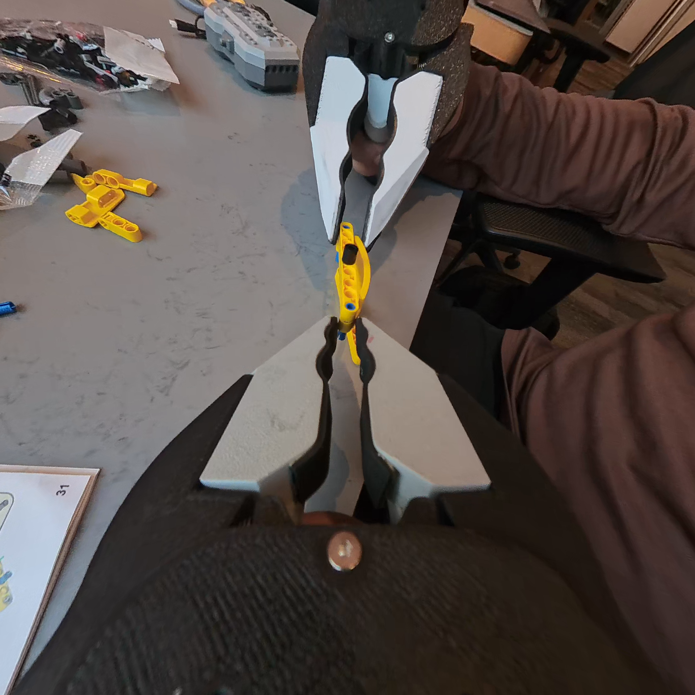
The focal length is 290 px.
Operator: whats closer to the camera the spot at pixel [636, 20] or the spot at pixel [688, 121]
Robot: The spot at pixel [688, 121].
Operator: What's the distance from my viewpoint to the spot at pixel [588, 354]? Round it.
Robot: 27 centimeters.
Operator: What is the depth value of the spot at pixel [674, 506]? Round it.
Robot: 17 centimeters.
